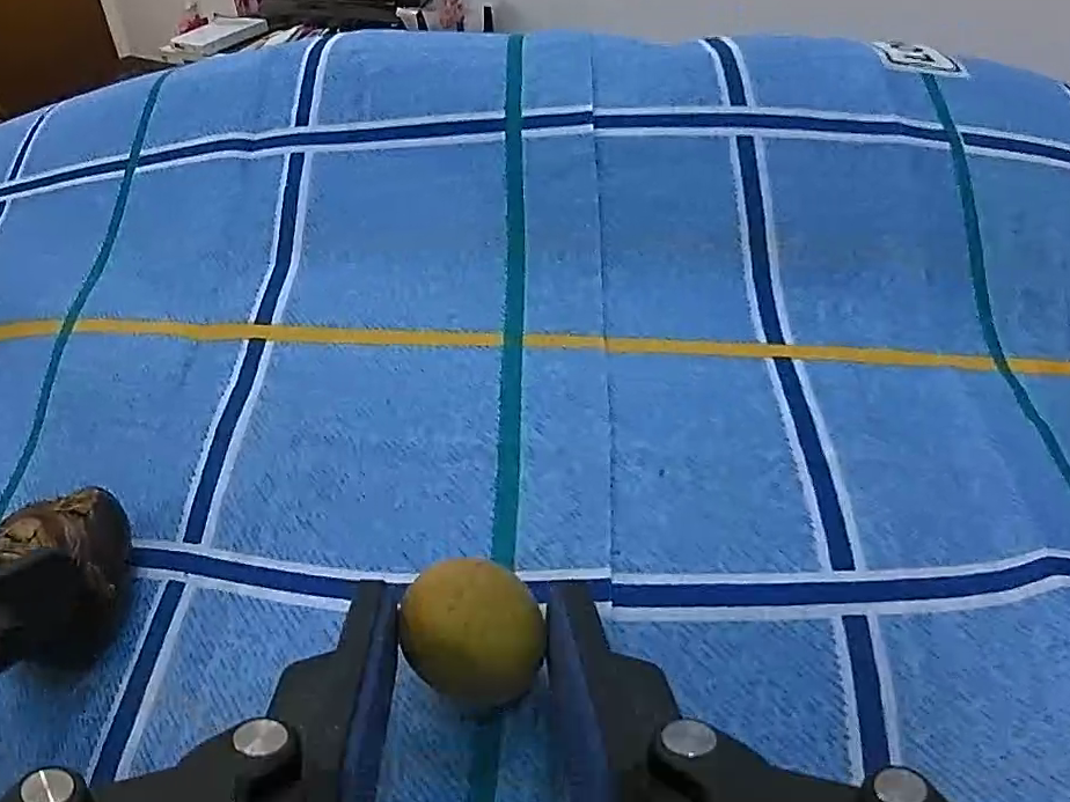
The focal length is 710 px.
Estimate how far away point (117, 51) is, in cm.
353.5
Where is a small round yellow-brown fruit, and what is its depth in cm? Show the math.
Position in the image: (473, 630)
Opposite edges: (417, 575), (531, 689)
Span in pixels = √((531 - 417)² + (689 - 575)²) = 161 px
Real span ≈ 2.8 cm
Depth = focal length × real span / span in pixels = 710 × 2.8 / 161 = 12.3 cm
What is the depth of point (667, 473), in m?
0.162
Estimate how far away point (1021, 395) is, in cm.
16.2
